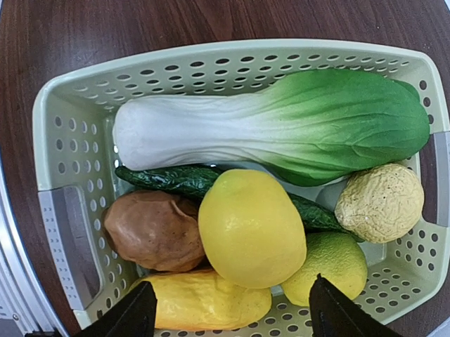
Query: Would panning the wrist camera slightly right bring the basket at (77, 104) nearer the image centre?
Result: No.
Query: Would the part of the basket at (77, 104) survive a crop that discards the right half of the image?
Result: Yes.
